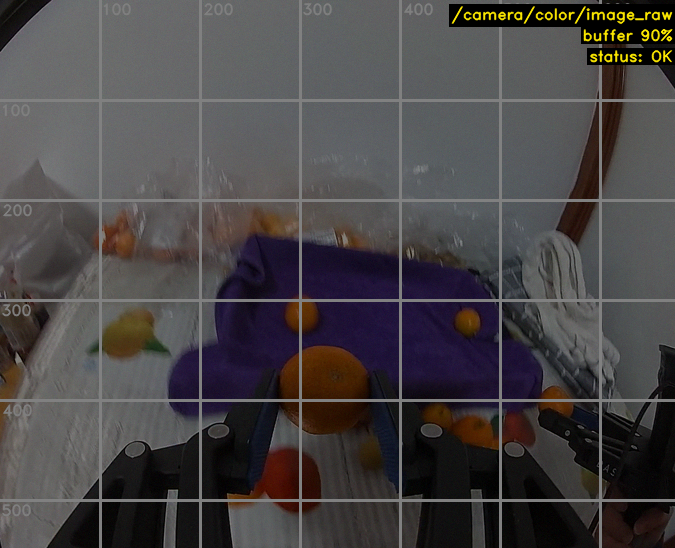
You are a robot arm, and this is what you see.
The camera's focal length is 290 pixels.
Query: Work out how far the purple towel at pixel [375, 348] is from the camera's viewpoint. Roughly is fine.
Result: 277 millimeters.
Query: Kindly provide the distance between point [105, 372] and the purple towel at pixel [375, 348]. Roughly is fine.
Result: 258 millimeters.
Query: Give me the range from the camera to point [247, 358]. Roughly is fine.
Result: 199 millimeters.
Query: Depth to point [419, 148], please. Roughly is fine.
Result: 440 millimeters.
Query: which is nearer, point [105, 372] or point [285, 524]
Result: Point [285, 524].
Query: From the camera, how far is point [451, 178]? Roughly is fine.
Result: 397 millimeters.
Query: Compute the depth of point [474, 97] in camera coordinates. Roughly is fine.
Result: 396 millimeters.
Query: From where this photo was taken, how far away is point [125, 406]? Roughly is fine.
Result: 157 millimeters.
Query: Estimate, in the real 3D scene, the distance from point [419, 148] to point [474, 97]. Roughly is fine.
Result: 155 millimeters.
